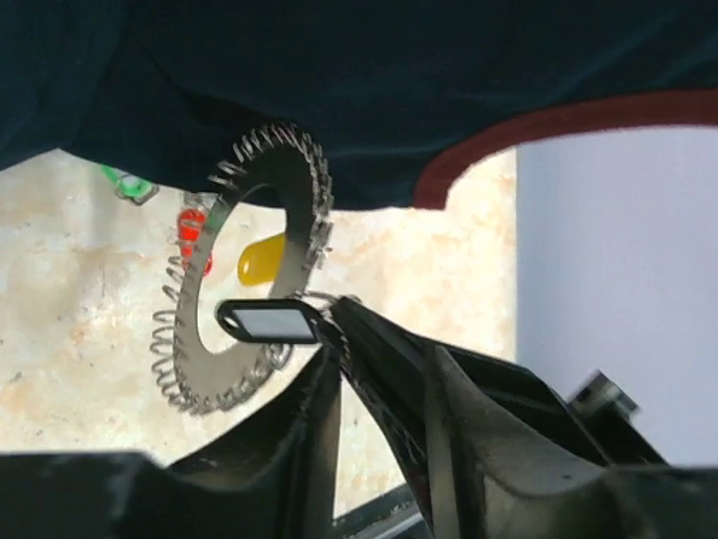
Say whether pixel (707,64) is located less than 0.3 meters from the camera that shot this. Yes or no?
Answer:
Yes
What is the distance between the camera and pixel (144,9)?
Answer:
Close to 28.6 centimeters.
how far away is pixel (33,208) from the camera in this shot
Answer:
33.3 centimeters.
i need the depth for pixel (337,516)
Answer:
Roughly 51.3 centimeters.
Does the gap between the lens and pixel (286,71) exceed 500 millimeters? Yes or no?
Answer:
No
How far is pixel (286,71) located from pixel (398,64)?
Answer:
Straight line: 6.1 centimeters.
